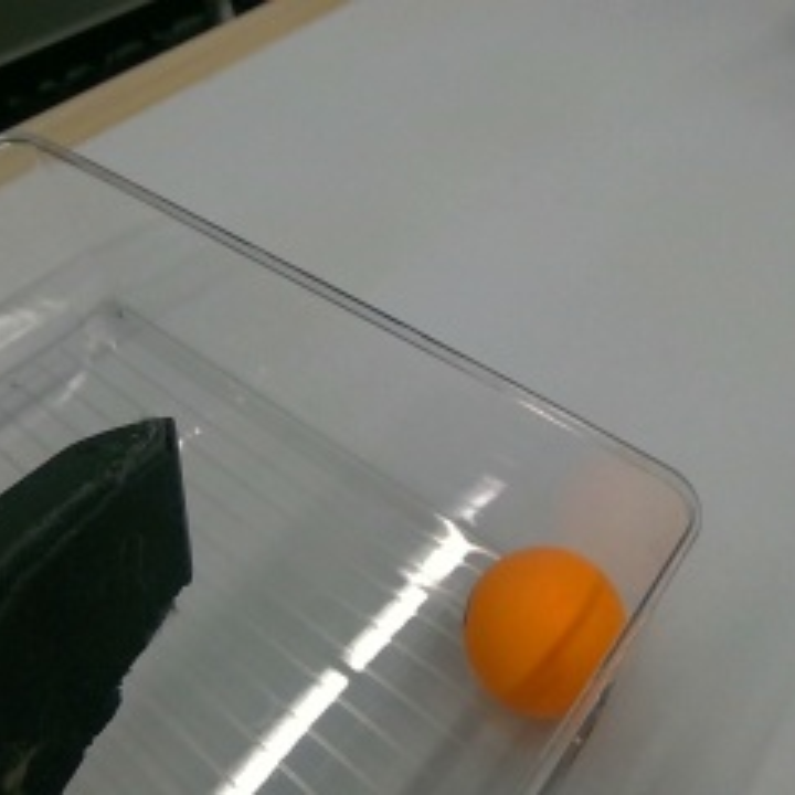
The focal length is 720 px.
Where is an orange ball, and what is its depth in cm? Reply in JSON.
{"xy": [544, 621], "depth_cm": 16.6}
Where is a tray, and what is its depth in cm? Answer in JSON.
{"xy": [18, 309], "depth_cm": 30.7}
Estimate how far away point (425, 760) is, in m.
0.186
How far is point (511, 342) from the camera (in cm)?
28.2
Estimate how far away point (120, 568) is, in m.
0.073
